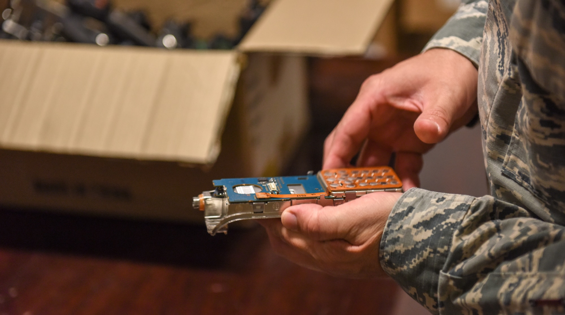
The Euclidean distance from the orange keypad at <361, 178> to the disassembled cell phone at <288, 193> measures 72 mm.
Going straight from point <196, 65> to the blue circuit board at <266, 187> covers 283 mm.
Along the camera's viewing axis, the orange keypad at <361, 178> is 543 mm out.
As the crow flies, point <159, 137> to the silver metal component at <268, 207> is 272 mm.
Between the disassembled cell phone at <288, 193> and point <159, 137>, the nearer to the camera turns out to be the disassembled cell phone at <288, 193>.
